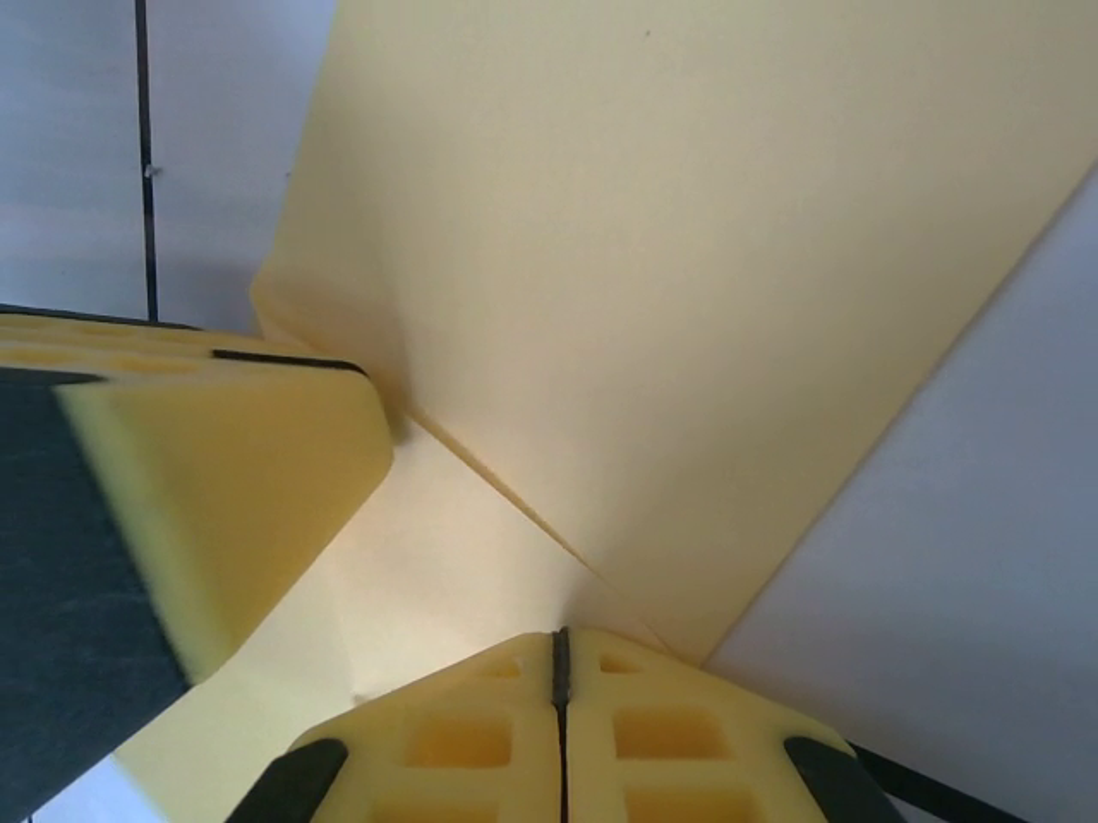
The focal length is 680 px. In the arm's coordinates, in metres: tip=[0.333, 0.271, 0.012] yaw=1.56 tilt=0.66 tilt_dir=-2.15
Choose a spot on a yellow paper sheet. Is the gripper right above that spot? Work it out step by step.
Yellow paper sheet: at (657, 247)
Going straight down, the gripper lands at: (572, 661)
Gap right in the picture ~ 0.014 m
Gap up in the picture ~ 0.055 m
Picture right, in the arm's axes = (cos(yaw), sin(yaw)) = (cos(1.56), sin(1.56)) = (0.011, 1.000)
Picture up, in the arm's axes = (-sin(yaw), cos(yaw)) = (-1.000, 0.011)
Move = gap right * picture right + gap up * picture up = 0.014 * (0.011, 1.000) + 0.055 * (-1.000, 0.011) = (-0.055, 0.015) m
Target = tip + move = (0.333, 0.271) + (-0.055, 0.015) = (0.278, 0.286) m
Length of the move = sqrt((-0.055)**2 + 0.015**2) = 0.057 m
Lined up (within 0.02 m)? 0.057 >= 0.02, so no
